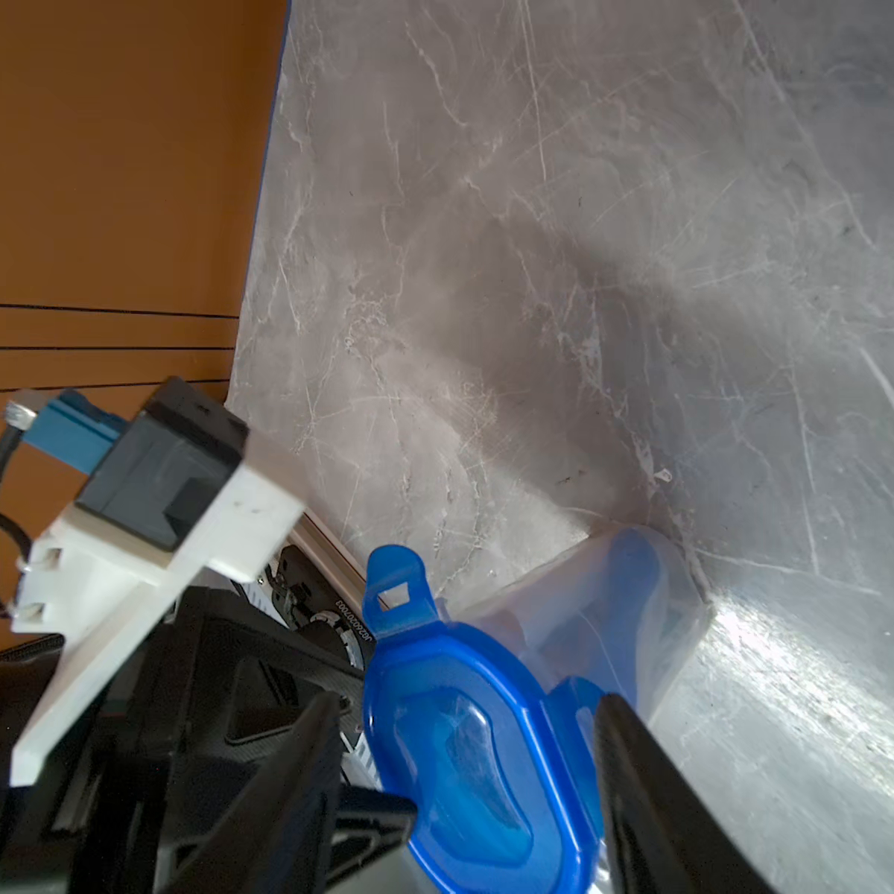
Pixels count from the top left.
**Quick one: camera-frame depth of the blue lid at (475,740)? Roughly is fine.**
15 cm.

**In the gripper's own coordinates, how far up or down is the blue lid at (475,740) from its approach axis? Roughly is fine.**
Down: 5 cm.

